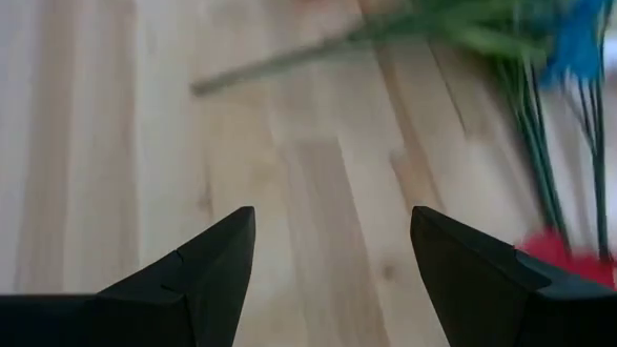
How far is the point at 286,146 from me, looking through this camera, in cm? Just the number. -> 22.8
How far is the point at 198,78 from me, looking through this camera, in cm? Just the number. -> 24.5
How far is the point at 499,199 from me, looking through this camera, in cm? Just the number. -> 21.8
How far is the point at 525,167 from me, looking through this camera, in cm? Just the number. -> 22.6
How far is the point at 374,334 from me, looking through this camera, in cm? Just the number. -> 18.9
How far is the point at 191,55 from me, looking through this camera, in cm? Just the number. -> 25.2
